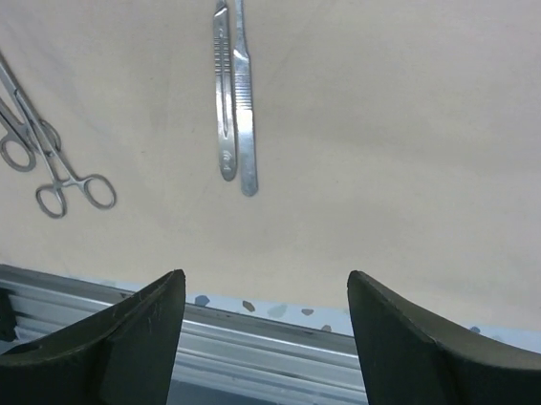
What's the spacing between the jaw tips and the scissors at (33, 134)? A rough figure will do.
Estimated at 0.23 metres.
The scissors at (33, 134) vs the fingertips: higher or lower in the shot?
The scissors at (33, 134) is higher in the shot.
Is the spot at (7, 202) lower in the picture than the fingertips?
No.
